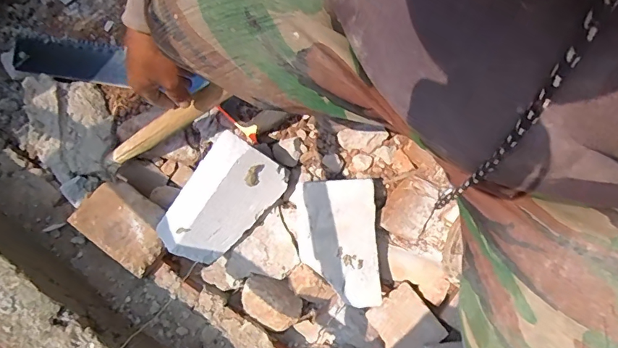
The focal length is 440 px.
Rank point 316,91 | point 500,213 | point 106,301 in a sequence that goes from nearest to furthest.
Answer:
1. point 500,213
2. point 316,91
3. point 106,301

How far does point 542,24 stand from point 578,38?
0.72 inches

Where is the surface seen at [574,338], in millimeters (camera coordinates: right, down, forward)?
(183, 113, 300)

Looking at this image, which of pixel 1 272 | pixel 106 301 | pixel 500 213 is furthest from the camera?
pixel 106 301

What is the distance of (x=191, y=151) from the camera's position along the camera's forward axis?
0.783 metres

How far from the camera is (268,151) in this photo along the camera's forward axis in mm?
788

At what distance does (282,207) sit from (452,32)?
0.526 meters

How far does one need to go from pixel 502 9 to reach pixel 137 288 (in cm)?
69.0

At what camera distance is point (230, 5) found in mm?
388

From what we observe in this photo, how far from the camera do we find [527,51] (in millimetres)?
222

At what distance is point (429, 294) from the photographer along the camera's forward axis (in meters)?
0.727

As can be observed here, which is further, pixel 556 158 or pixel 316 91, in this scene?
pixel 316 91

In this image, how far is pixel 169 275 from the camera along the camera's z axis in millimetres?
734

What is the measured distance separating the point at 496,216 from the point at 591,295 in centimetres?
9.7

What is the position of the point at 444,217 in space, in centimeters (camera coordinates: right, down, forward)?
(23.4, 7.4, 74.9)

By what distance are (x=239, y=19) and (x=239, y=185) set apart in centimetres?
31.7

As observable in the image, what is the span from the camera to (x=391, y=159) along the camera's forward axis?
2.459 feet

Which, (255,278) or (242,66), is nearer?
(242,66)

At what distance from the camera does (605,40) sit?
0.186 m

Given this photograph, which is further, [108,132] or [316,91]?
[108,132]

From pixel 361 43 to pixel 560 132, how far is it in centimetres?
17.4

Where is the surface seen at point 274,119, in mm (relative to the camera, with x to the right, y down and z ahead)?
(-61, -95, 768)

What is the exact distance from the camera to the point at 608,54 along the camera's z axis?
0.626 ft
